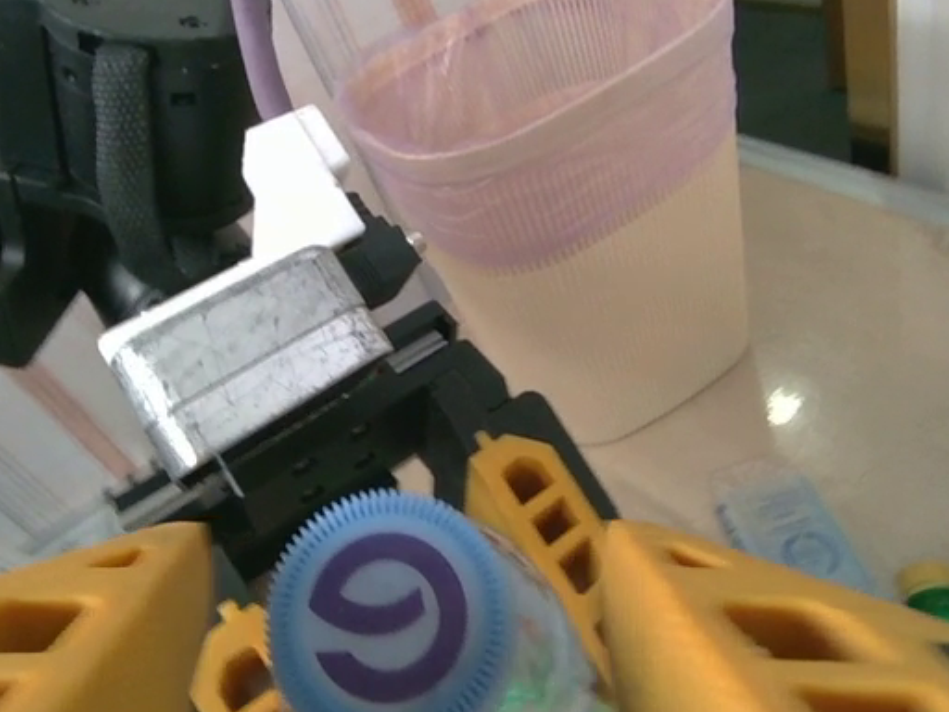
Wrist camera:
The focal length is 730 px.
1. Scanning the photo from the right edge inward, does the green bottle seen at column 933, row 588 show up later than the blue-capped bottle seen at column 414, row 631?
no
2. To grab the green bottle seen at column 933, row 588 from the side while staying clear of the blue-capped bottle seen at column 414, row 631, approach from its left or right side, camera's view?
right
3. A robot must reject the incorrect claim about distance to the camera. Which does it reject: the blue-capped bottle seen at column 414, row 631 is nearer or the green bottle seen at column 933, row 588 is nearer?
the green bottle is nearer
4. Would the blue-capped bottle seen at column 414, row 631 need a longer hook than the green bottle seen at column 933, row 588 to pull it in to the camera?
no
